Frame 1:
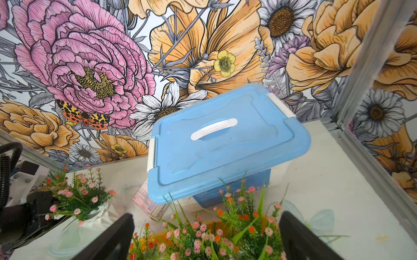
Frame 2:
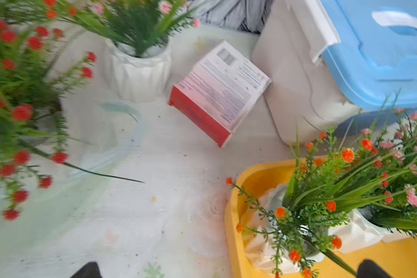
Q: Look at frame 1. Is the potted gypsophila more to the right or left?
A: Left.
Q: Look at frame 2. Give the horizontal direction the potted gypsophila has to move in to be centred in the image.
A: Left.
